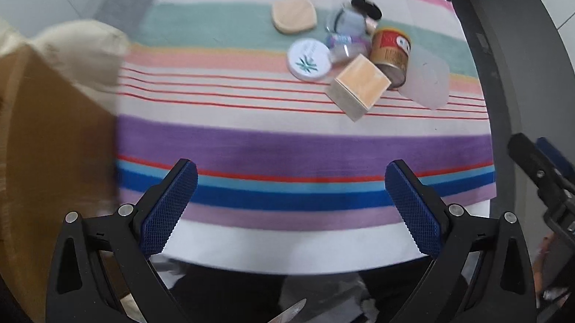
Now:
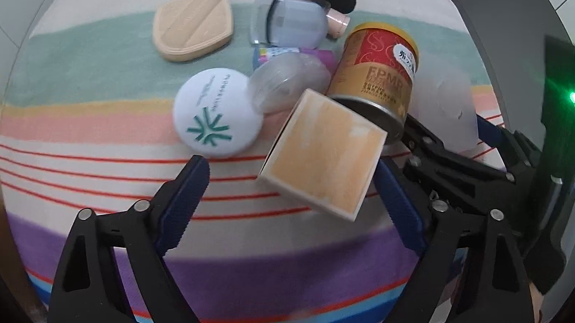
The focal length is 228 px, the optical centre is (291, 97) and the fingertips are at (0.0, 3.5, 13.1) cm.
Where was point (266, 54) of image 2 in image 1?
[334, 37]
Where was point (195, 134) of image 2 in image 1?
[299, 66]
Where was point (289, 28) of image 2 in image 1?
[346, 26]
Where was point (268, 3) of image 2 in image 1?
[337, 11]
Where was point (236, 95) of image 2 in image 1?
[320, 52]
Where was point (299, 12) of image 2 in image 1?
[352, 18]
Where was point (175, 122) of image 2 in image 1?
[290, 60]
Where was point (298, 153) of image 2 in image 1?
[351, 76]
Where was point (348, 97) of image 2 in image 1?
[377, 62]
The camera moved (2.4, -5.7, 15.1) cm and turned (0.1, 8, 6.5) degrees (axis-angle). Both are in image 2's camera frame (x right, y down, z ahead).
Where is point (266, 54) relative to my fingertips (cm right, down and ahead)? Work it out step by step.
Match in image 1: (334, 37)
Lens distortion: too large to triangulate
Depth ~ 15.8 cm
Right of the camera = (x - centre x) * depth / focal length = (266 - 291) * 15.8 / 228 = -1.7 cm
Down from the camera = (y - centre y) * depth / focal length = (54 - 97) * 15.8 / 228 = -3.0 cm
Offset = (right, down, depth) - fingertips = (-1.7, -3.0, 15.8) - (0.0, 3.5, 13.1) = (-1.7, -6.5, 2.7) cm
Between the fingers? no
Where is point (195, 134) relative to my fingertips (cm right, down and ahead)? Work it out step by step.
Match in image 1: (299, 66)
Lens distortion: too large to triangulate
Depth ~ 12.3 cm
Right of the camera ~ -5.6 cm
Down from the camera ~ 2.2 cm
Offset = (right, down, depth) - fingertips = (-5.6, 2.2, 12.3) - (0.0, 3.5, 13.1) = (-5.6, -1.3, -0.8) cm
Between the fingers? no
